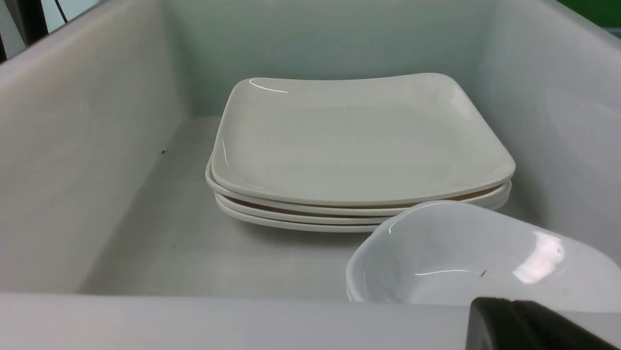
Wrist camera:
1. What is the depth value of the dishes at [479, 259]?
30.2 cm
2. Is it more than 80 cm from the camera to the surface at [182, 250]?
no
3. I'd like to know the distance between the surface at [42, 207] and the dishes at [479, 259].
26.2 cm
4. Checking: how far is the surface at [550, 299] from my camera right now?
27.3 cm
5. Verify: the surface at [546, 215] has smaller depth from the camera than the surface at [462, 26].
yes
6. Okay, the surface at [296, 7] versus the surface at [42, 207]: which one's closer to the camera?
the surface at [42, 207]
